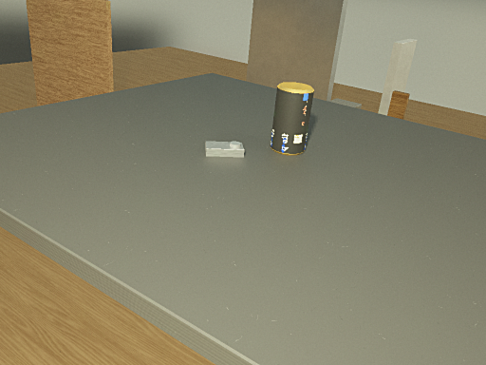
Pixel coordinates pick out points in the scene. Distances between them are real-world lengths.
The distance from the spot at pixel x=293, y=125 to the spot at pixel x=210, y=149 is 15 cm.
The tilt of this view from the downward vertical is 65°.
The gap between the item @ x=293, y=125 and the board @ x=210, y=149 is 6 cm.
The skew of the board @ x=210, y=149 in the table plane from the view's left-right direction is 7°.
